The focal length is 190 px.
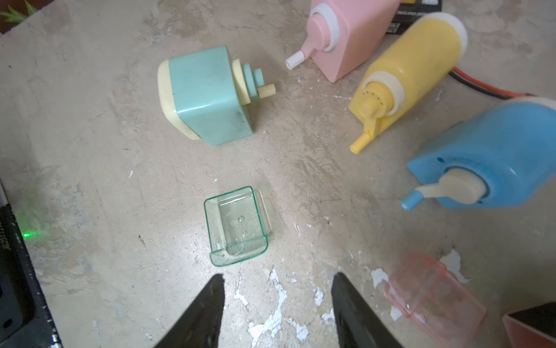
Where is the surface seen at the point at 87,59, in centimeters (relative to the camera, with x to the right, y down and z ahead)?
(-25.6, -14.4, 26.4)

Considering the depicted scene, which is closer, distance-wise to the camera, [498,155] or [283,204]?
[498,155]

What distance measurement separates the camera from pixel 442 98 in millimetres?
222

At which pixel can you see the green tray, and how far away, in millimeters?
(235, 226), 214 millimeters

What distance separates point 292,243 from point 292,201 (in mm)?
42

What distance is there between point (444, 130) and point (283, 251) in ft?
0.71

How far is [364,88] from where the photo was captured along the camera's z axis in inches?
6.57

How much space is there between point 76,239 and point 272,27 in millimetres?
335

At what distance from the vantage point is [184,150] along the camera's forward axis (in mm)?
233

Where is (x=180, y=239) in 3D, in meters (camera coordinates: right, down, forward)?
(-0.106, 0.068, 0.216)

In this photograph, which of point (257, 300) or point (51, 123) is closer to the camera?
point (257, 300)

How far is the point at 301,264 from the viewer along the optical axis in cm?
20.3

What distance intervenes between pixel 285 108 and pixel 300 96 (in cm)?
2.2

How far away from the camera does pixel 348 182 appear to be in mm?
214

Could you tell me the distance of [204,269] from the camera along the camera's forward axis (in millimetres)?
209

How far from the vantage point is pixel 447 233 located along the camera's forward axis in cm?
19.9

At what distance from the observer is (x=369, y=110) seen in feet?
0.52

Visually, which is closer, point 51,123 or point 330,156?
point 330,156
